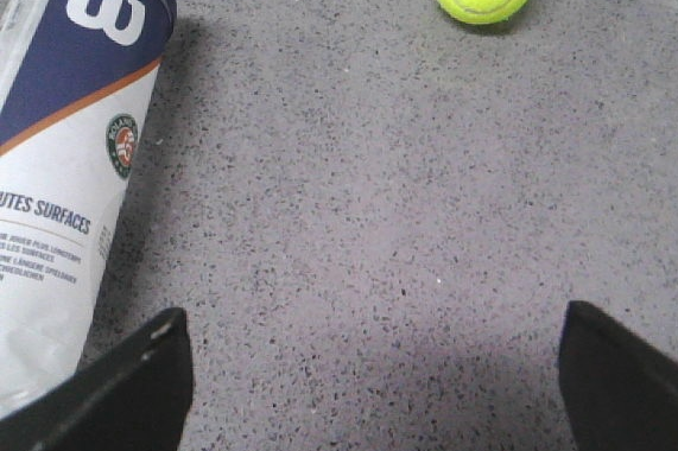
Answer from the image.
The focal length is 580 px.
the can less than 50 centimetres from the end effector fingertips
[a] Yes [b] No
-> a
